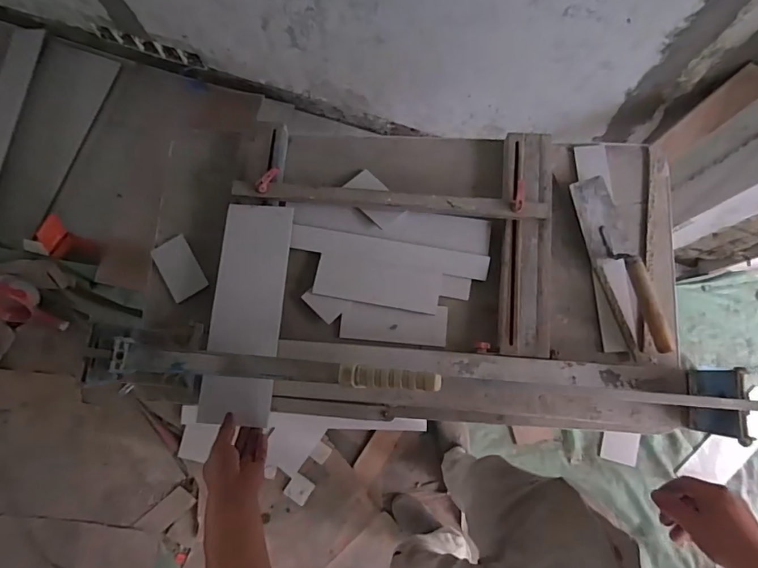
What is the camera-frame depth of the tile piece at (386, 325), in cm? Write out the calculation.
Opposite edges: (340, 322), (446, 326)
Physical size across the line of sight ≈ 19.7 cm
Size in the image = √((446 − 340)² + (326 − 322)²) = 106 px
Focal length ≈ 460 px
Distance = focal length × physical size ÷ size in the image = 460 × 19.7 ÷ 106 = 85.5 cm
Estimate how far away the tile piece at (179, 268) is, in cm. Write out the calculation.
Opposite edges: (165, 242), (193, 295)
Physical size across the line of sight ≈ 11.7 cm
Size in the image = √((193 − 165)² + (295 − 242)²) = 60 px
Distance = focal length × physical size ÷ size in the image = 460 × 11.7 ÷ 60 = 89.7 cm
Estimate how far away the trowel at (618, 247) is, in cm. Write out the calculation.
Opposite edges: (579, 181), (660, 353)
Physical size across the line of sight ≈ 34.3 cm
Size in the image = √((660 − 579)² + (353 − 181)²) = 190 px
Distance = focal length × physical size ÷ size in the image = 460 × 34.3 ÷ 190 = 83.0 cm
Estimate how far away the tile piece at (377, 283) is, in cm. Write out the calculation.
Opposite edges: (316, 271), (439, 293)
Physical size across the line of sight ≈ 23.4 cm
Size in the image = √((439 − 316)² + (293 − 271)²) = 125 px
Distance = focal length × physical size ÷ size in the image = 460 × 23.4 ÷ 125 = 86.1 cm
